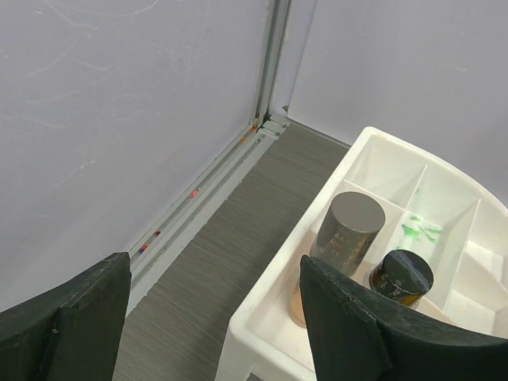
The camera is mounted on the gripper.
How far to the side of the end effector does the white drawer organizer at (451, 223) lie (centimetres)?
20.6 centimetres right

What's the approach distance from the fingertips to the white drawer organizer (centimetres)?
13.2 centimetres

